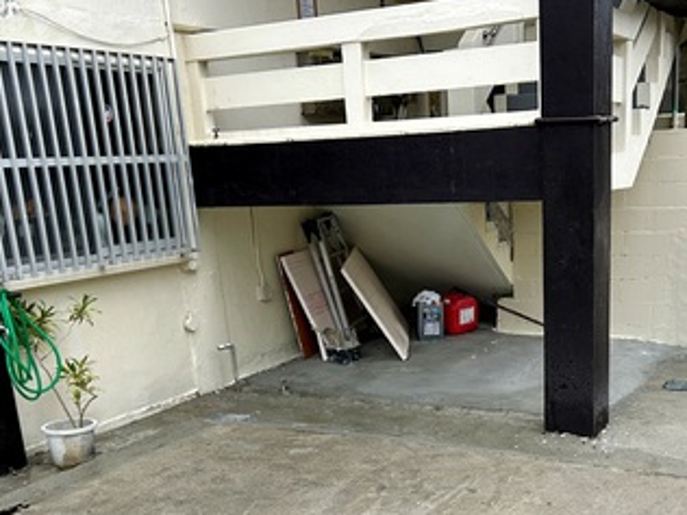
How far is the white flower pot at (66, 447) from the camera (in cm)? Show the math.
Edges: (41, 430), (96, 430)
True size ≈ 32.1 cm
Size in the image = 96 - 41 = 55 px
Focal length ≈ 770 px
Distance from the camera = focal length · true size / size in the image = 770 · 32.1 / 55 = 449.4 cm
